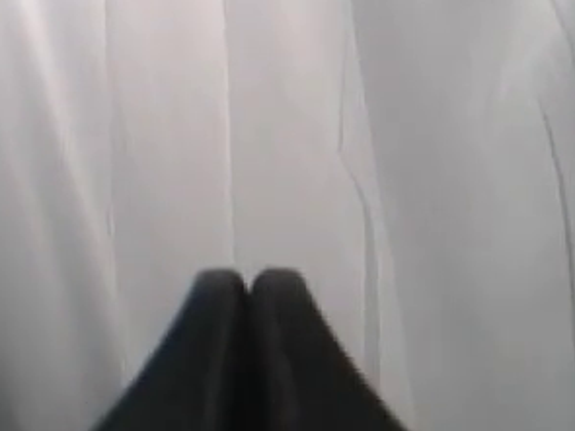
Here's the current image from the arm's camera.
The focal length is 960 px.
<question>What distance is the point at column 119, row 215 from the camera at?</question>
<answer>Roughly 84.0 cm.</answer>
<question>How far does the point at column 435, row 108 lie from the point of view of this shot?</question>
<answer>Depth: 82.7 cm.</answer>
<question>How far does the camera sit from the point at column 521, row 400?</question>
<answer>Roughly 79.1 cm from the viewpoint.</answer>
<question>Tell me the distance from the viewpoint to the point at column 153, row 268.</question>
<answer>About 83.2 cm.</answer>
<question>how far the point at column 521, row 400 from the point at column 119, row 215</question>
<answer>About 36.0 cm.</answer>
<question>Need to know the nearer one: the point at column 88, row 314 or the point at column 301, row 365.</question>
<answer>the point at column 301, row 365</answer>
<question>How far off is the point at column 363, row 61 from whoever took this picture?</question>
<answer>Close to 83.8 cm.</answer>
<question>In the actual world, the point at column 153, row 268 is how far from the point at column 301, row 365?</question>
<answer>~74.9 cm</answer>
